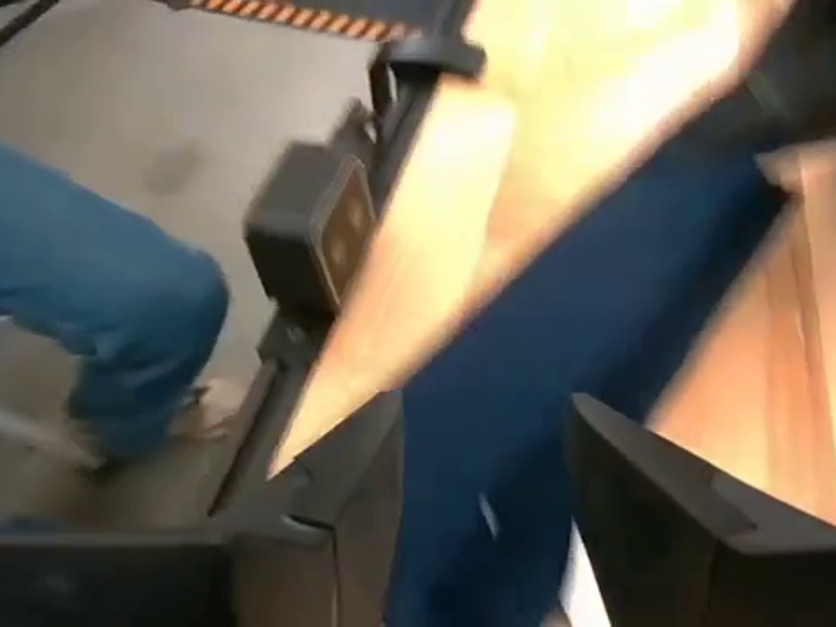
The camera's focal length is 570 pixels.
> Determine the axial distance between the fingertips and the towel at [573, 298]. Roughly is fine.
11 cm
> Which way is the towel at [573, 298] from the gripper, left or right?
Right
